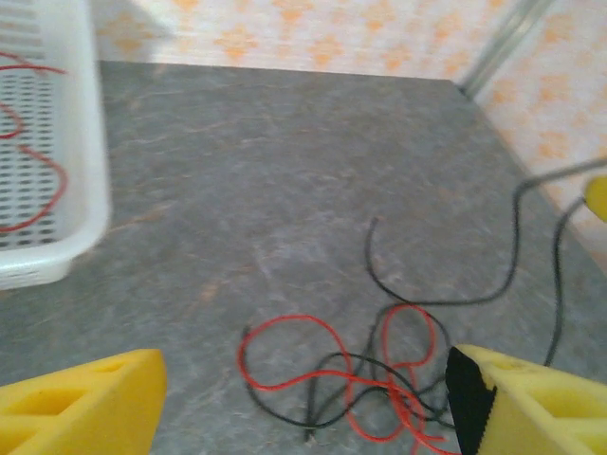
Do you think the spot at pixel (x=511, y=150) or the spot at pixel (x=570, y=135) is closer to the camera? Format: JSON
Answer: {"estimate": "spot at pixel (x=570, y=135)"}
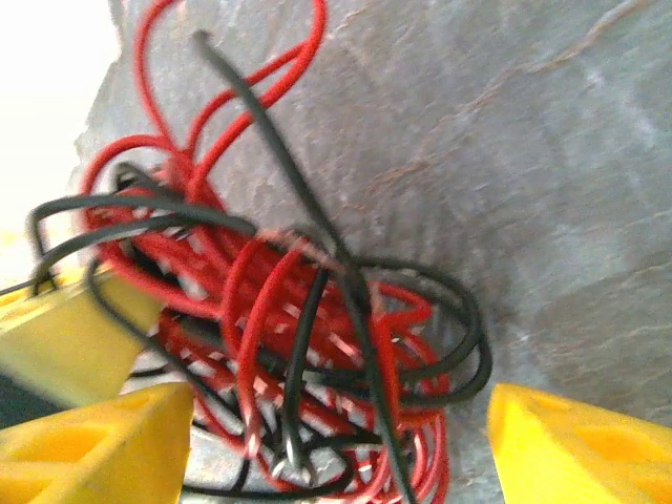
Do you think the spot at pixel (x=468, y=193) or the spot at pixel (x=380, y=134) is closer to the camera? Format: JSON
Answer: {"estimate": "spot at pixel (x=468, y=193)"}
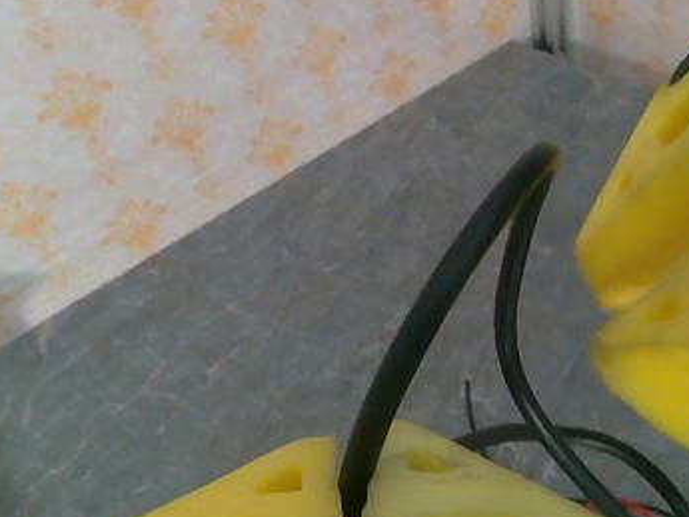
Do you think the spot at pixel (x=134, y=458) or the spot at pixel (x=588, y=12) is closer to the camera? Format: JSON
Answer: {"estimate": "spot at pixel (x=134, y=458)"}
